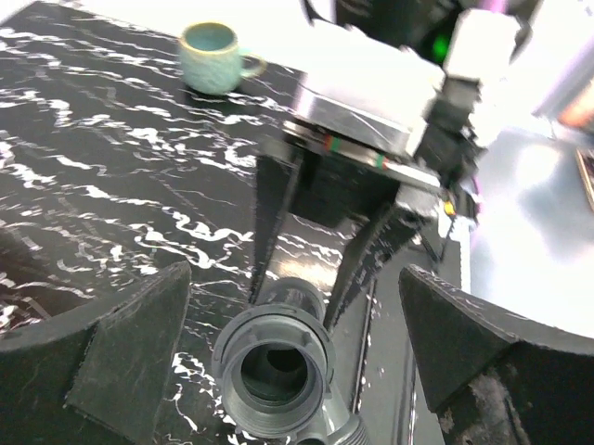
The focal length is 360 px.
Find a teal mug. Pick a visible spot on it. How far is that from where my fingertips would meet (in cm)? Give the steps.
Where the fingertips would meet: pixel (293, 272), depth ≈ 14.9 cm
Teal mug: pixel (211, 55), depth ≈ 55.6 cm
Forward = object depth − fingertip depth = 55.6 − 14.9 = 40.7 cm
Right of the fingertips ≈ -13.3 cm
Down from the fingertips ≈ -28.4 cm
Straight-line distance = √(forward² + right² + down²) = √(40.7² + (-13.3)² + (-28.4)²) = 51.4 cm
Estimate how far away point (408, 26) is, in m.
0.18
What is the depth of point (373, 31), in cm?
18.3
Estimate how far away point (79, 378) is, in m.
0.07
